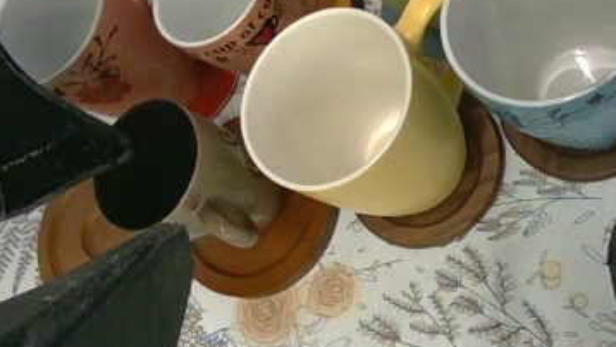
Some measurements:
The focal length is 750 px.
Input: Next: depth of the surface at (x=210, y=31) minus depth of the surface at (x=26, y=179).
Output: It's 3.0 inches farther away.
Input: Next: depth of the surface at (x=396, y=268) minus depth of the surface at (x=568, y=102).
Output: It's 5.5 inches farther away.
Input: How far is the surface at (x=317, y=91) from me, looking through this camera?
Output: Roughly 14.0 inches from the viewpoint.
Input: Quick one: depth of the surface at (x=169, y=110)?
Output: That's 14.9 inches.
